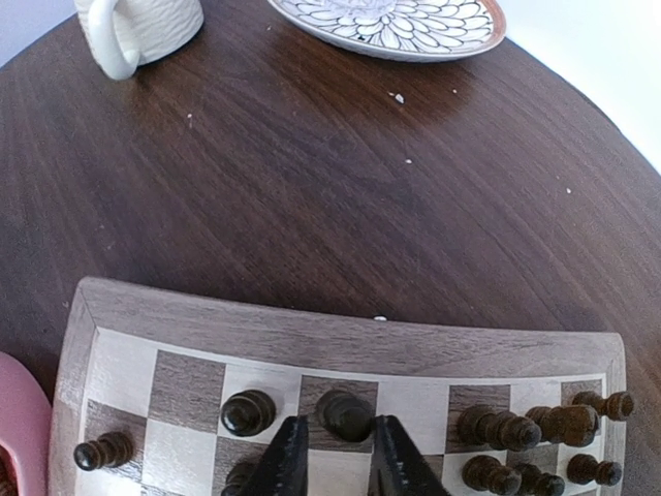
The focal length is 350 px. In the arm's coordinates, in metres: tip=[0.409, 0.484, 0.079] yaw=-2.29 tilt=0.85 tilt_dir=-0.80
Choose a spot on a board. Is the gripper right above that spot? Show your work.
Board: pixel (155, 359)
Going straight down, the gripper lands at: (341, 433)
Offset right in the image ≈ -0.074 m
Offset up in the image ≈ 0.022 m
Image right, in the arm's axes = (cos(yaw), sin(yaw)) = (cos(-2.29), sin(-2.29)) = (-0.659, -0.752)
Image up, in the arm's axes = (-sin(yaw), cos(yaw)) = (0.752, -0.659)
Move = offset right × image right + offset up × image up = -0.074 × (-0.659, -0.752) + 0.022 × (0.752, -0.659) = (0.065, 0.041) m
New position = tip + move = (0.409, 0.484) + (0.065, 0.041) = (0.474, 0.525) m
Length of the move = √(0.065² + 0.041²) = 0.077 m
Lined up (within 0.02 m)? 0.077 ≥ 0.02, so no
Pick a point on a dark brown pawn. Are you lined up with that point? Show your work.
Dark brown pawn: pixel (482, 474)
Going straight down, the gripper lands at: (341, 433)
Offset right in the image ≈ 0.059 m
Offset up in the image ≈ -0.026 m
Image right, in the arm's axes = (cos(yaw), sin(yaw)) = (cos(-2.29), sin(-2.29)) = (-0.659, -0.752)
Image up, in the arm's axes = (-sin(yaw), cos(yaw)) = (0.752, -0.659)
Move = offset right × image right + offset up × image up = 0.059 × (-0.659, -0.752) + (-0.026) × (0.752, -0.659) = (-0.058, -0.027) m
New position = tip + move = (0.409, 0.484) + (-0.058, -0.027) = (0.351, 0.457) m
Length of the move = √((-0.058)² + (-0.027)²) = 0.064 m
Lined up (within 0.02 m)? 0.064 ≥ 0.02, so no
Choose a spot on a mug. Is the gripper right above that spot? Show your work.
Mug: pixel (129, 33)
Going straight down, the gripper lands at: (341, 433)
Offset right in the image ≈ -0.145 m
Offset up in the image ≈ 0.229 m
Image right, in the arm's axes = (cos(yaw), sin(yaw)) = (cos(-2.29), sin(-2.29)) = (-0.659, -0.752)
Image up, in the arm's axes = (-sin(yaw), cos(yaw)) = (0.752, -0.659)
Move = offset right × image right + offset up × image up = -0.145 × (-0.659, -0.752) + 0.229 × (0.752, -0.659) = (0.268, -0.042) m
New position = tip + move = (0.409, 0.484) + (0.268, -0.042) = (0.677, 0.442) m
Length of the move = √(0.268² + (-0.042)²) = 0.271 m
Lined up (within 0.02 m)? 0.271 ≥ 0.02, so no
